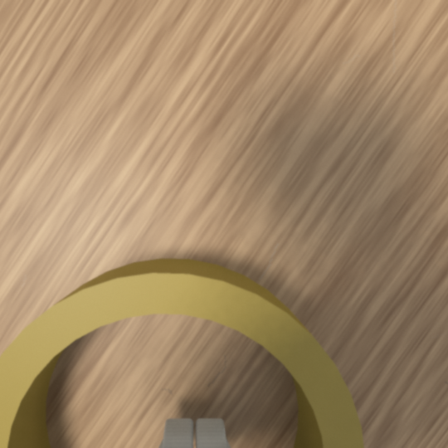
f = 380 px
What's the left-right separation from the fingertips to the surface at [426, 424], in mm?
70 mm right.

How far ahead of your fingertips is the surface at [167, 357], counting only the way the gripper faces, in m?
Around 0.009 m.

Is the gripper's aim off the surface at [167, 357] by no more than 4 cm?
Yes.

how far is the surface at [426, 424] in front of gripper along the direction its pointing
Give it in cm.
Around 0.9 cm.

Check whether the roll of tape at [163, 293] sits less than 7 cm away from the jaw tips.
Yes.

